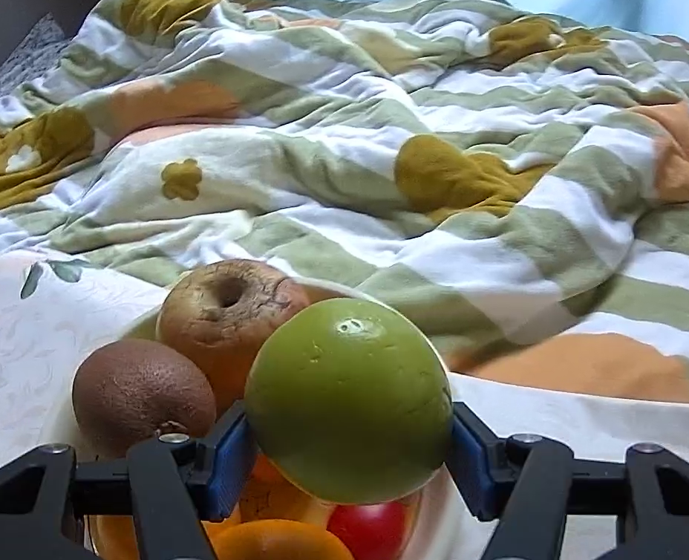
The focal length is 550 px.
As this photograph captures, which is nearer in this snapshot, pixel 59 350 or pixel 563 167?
pixel 59 350

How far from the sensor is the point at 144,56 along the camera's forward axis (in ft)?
3.192

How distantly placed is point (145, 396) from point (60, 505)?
0.113 meters

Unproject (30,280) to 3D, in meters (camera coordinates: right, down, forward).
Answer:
(-0.243, 0.000, 0.379)

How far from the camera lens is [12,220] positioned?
0.808 metres

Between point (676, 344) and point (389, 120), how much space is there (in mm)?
436

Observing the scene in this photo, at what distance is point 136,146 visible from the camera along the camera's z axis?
795 mm

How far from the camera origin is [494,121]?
2.445ft

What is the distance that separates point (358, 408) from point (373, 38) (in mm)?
893

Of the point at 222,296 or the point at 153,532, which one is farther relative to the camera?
the point at 222,296

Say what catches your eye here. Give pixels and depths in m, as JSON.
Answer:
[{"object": "green apple", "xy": [347, 412], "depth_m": 0.112}, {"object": "kiwi", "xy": [142, 392], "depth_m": 0.178}]

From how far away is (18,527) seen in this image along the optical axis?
59 millimetres

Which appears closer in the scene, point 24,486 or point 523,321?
point 24,486

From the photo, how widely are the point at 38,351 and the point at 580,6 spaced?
1303mm

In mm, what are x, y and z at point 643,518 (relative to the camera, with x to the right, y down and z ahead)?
(42, 33, 64)

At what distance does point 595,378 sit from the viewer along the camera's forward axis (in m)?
0.396

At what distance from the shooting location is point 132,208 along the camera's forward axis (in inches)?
28.35

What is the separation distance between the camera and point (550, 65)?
0.823 meters
